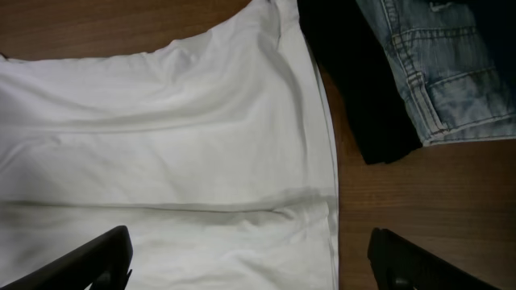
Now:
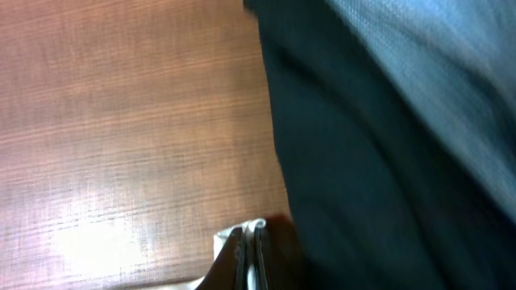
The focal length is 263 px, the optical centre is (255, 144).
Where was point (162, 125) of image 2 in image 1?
out of view
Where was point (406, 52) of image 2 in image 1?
out of view
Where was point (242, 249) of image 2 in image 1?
on the gripper
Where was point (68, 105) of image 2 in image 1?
out of view
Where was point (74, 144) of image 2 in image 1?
out of view
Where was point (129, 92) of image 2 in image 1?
out of view
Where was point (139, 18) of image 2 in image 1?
out of view
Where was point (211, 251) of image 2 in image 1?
[267, 19]
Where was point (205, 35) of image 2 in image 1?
out of view
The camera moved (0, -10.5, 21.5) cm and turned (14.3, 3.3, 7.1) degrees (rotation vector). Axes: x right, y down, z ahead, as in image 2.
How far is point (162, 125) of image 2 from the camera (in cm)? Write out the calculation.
Same point in image 1: out of view, so can't triangulate
Estimated depth ≈ 11.6 cm
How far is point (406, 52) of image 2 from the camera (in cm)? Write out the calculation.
Same point in image 1: out of view, so can't triangulate
Estimated depth ≈ 9.8 cm
